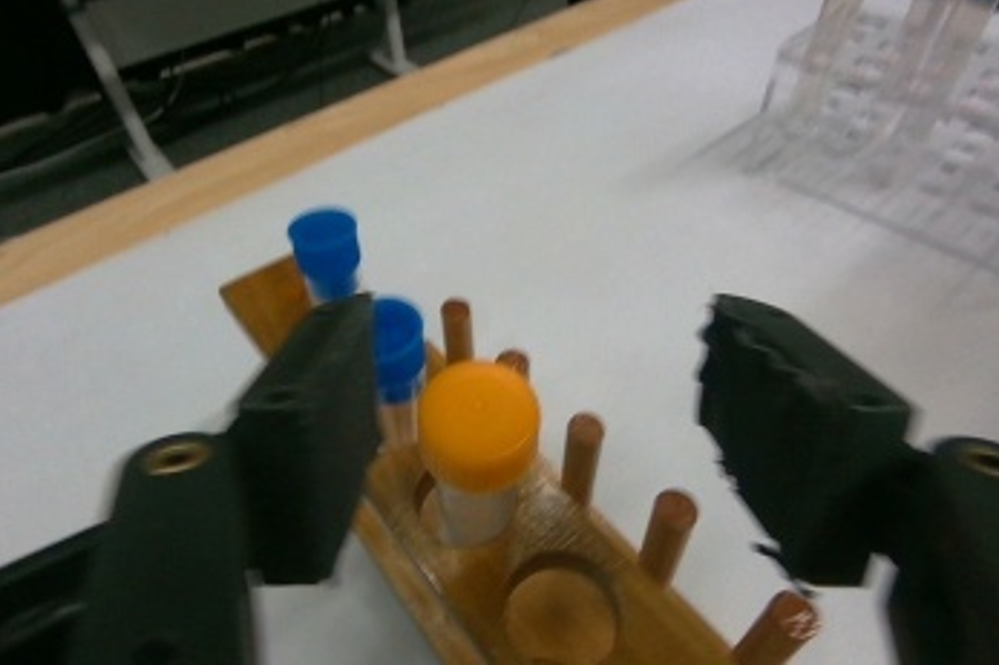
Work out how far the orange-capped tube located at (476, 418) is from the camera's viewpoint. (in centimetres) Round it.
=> around 10 centimetres
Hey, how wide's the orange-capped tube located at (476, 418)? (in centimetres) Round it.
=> around 2 centimetres
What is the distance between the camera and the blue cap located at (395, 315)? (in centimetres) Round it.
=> around 12 centimetres
